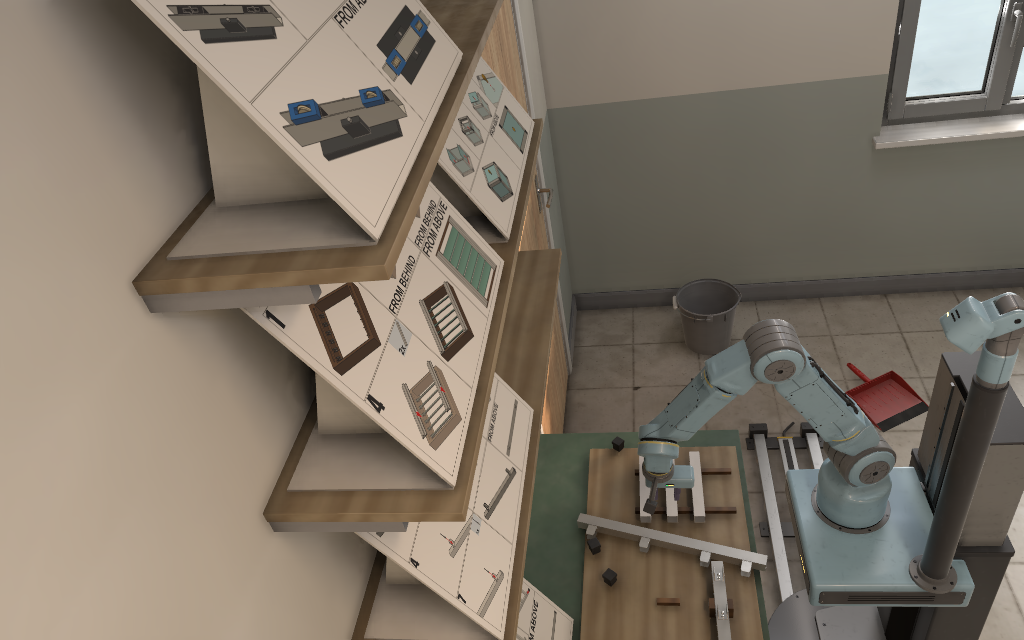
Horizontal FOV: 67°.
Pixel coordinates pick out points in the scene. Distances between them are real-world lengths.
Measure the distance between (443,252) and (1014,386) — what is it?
3.04 m

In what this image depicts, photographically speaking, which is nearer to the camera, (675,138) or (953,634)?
(953,634)

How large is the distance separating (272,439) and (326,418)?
64 mm

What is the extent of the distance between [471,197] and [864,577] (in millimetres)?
1180

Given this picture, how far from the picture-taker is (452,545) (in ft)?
3.30

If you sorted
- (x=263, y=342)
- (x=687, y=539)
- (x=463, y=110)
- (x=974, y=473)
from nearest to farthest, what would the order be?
1. (x=263, y=342)
2. (x=463, y=110)
3. (x=974, y=473)
4. (x=687, y=539)

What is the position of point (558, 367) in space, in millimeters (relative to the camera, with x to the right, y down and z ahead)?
(199, 203, 3289)

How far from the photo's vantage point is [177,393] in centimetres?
70.0

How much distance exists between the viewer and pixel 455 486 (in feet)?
2.69

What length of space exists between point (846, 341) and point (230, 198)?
3.31 metres

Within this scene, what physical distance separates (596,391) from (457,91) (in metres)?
2.73

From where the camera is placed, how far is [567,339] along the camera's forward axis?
3522 mm

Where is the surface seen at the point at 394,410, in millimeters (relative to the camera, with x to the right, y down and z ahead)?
(-121, 93, 790)

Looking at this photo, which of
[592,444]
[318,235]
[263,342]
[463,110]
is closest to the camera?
[318,235]

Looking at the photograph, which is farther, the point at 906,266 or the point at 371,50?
the point at 906,266

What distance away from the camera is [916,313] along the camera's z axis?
3.57m

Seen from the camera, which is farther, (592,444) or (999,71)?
(999,71)

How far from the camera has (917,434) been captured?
3.02m

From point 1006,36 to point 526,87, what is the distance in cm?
190.5

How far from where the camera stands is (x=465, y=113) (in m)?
1.26

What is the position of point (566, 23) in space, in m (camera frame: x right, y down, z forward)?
(0.219, -1.192, 3.096)

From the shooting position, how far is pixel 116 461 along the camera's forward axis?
2.028 ft

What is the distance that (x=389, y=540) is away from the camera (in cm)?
92.1
